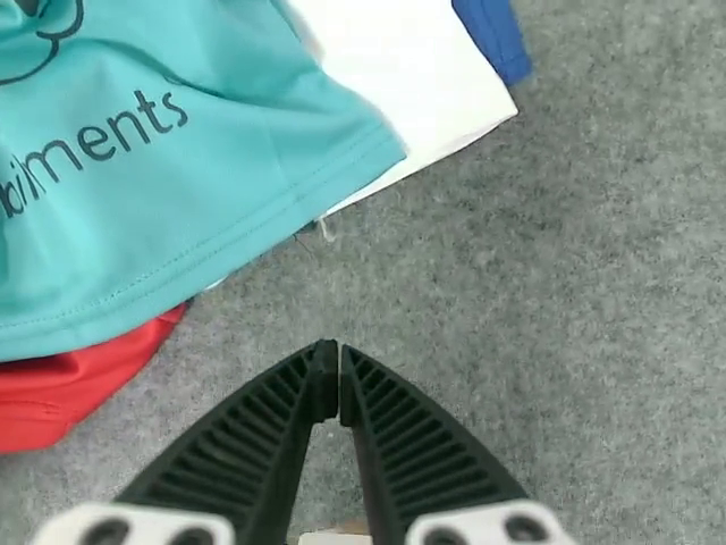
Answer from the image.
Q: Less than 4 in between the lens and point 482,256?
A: no
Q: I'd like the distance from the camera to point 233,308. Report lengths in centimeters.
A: I'd estimate 24.0 cm.
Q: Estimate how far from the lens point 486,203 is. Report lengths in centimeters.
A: Around 24.1 cm.
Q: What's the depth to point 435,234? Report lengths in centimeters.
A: 24.1 cm from the camera.
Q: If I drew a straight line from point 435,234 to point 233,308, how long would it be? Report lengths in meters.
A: About 0.101 m.
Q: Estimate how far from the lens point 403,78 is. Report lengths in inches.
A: Approximately 9.0 in.
